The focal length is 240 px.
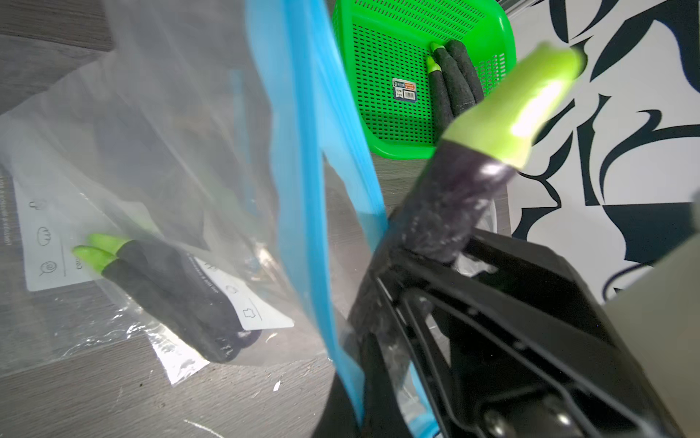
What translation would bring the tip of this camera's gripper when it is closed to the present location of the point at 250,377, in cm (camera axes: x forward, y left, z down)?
(20.1, 12.8, 13.8)

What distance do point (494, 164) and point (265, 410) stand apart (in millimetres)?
370

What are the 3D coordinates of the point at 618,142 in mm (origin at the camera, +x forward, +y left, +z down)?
(480, -517, -126)

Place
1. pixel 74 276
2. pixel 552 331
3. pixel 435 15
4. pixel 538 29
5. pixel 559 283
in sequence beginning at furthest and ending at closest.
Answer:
pixel 538 29
pixel 435 15
pixel 74 276
pixel 559 283
pixel 552 331

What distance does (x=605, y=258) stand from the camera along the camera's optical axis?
0.519 metres

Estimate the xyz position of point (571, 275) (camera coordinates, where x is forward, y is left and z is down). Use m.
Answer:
(0.095, -0.084, 0.024)

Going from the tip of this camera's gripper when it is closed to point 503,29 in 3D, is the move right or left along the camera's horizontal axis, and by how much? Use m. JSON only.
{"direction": "right", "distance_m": 0.264}

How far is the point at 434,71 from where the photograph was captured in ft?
1.414

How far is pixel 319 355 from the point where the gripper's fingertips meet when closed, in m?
0.288

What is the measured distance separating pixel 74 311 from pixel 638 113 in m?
0.854

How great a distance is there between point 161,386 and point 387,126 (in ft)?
1.387

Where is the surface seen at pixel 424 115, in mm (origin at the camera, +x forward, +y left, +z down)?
(452, -126, -165)

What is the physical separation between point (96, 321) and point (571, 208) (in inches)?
31.87

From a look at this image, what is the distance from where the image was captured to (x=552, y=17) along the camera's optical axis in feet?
1.772

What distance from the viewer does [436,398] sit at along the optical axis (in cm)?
9.1

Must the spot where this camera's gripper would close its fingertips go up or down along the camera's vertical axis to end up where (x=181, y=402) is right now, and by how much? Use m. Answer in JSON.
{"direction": "down", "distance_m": 0.141}

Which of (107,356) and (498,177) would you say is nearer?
(498,177)

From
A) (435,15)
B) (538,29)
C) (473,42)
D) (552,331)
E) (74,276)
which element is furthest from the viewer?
(538,29)

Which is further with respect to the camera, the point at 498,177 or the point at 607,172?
the point at 607,172

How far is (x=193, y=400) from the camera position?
0.266 meters

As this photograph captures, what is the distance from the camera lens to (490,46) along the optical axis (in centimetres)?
46.0

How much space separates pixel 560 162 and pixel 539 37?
10.93 inches

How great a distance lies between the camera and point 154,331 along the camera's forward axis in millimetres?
251

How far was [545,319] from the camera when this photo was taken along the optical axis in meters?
0.073

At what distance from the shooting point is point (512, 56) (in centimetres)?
44.9

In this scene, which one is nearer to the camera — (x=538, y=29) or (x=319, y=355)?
(x=319, y=355)

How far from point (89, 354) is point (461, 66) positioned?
0.617 meters
